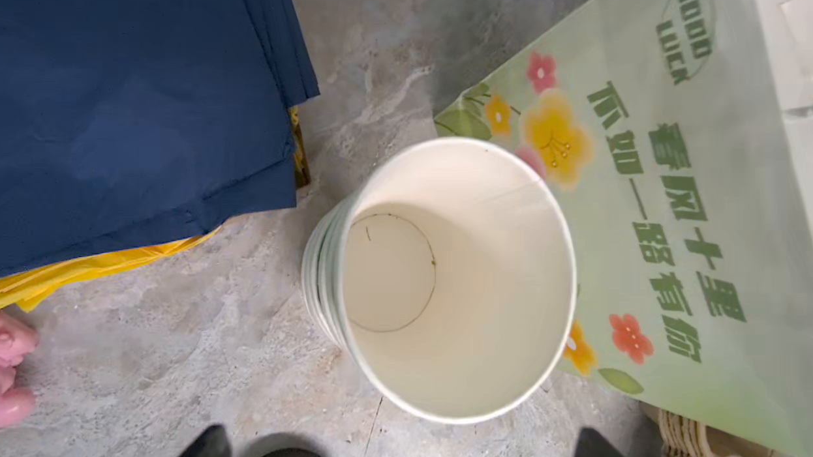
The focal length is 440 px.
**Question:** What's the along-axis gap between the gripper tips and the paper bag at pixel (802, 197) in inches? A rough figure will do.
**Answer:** 3 inches.

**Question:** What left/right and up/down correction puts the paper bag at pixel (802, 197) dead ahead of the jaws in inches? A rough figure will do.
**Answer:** Right: 5 inches, then up: 1 inch.

